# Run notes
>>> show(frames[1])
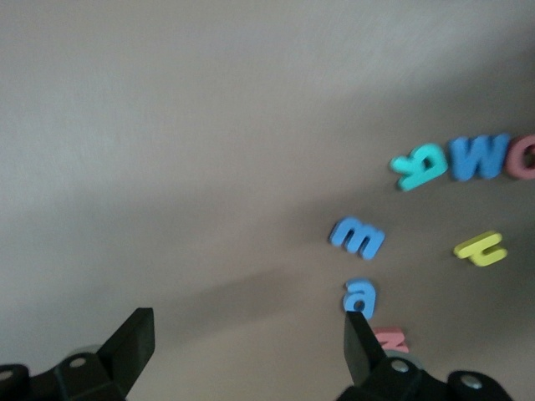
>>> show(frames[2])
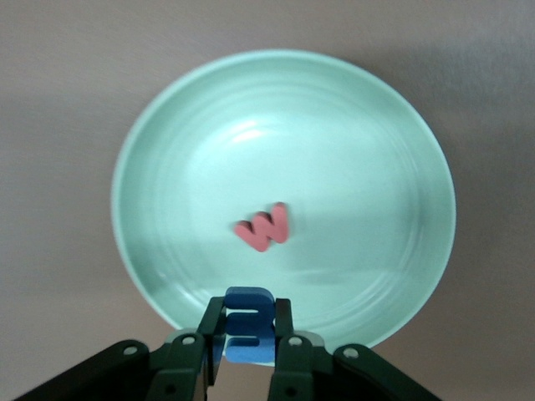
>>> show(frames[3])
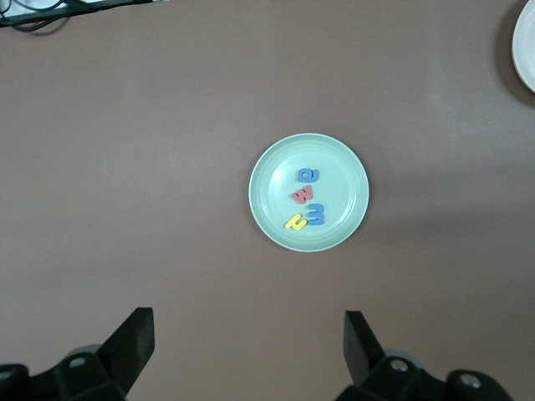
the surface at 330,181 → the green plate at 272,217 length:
11.7 cm
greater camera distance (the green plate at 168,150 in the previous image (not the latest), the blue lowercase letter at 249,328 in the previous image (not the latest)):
the green plate
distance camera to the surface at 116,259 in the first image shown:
25.6 cm
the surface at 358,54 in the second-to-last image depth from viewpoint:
18.1 cm
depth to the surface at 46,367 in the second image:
28.4 cm
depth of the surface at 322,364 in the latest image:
59.9 cm
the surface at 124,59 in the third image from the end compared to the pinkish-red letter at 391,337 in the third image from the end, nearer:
the surface at 124,59 in the third image from the end
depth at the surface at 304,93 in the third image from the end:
22.7 cm
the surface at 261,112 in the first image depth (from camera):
22.9 cm
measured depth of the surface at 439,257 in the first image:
25.9 cm
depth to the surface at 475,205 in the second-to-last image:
20.3 cm
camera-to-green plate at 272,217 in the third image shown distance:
56.9 cm
